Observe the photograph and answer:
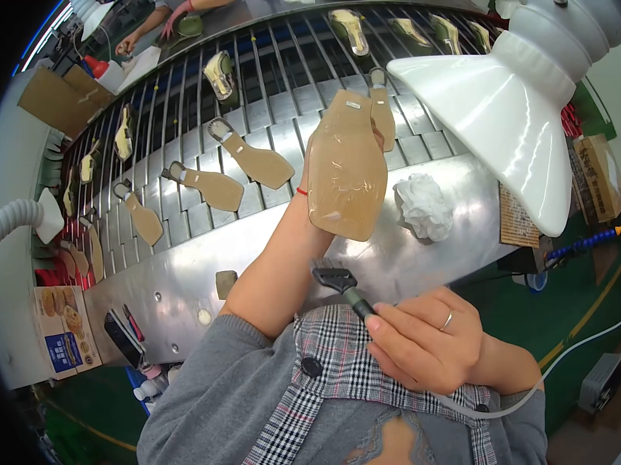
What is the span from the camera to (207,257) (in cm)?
45.3

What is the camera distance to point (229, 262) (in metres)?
0.441

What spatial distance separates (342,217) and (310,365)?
0.432ft

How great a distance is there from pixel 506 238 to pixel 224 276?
0.590 meters

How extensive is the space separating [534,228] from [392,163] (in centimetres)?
39.0

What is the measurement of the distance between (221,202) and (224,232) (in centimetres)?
9.2

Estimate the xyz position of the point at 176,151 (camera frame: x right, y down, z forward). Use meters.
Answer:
(-0.370, -0.216, 0.548)

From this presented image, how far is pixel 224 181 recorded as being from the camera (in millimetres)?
517

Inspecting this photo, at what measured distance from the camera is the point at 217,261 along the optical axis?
0.445 metres

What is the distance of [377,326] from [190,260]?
0.423 meters

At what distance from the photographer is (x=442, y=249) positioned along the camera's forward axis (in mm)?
405

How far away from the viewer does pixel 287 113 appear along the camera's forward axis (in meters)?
0.527

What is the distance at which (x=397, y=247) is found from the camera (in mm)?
418

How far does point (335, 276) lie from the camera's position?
0.208 meters

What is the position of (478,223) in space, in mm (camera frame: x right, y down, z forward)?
(339, -22, 398)

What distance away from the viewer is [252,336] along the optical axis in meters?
0.253

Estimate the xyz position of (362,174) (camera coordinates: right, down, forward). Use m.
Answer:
(0.047, -0.053, 0.212)
